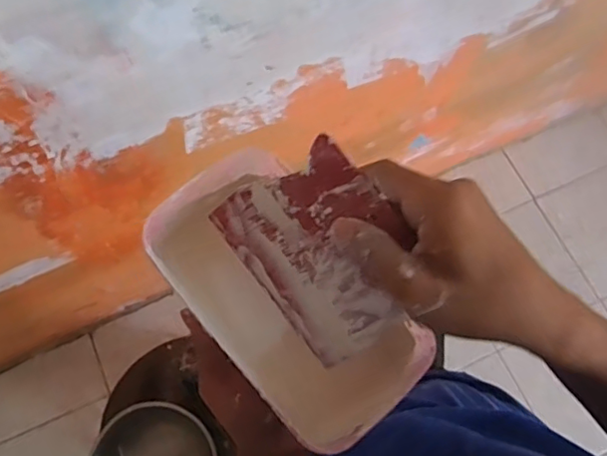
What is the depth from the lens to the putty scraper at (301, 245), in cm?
34.0
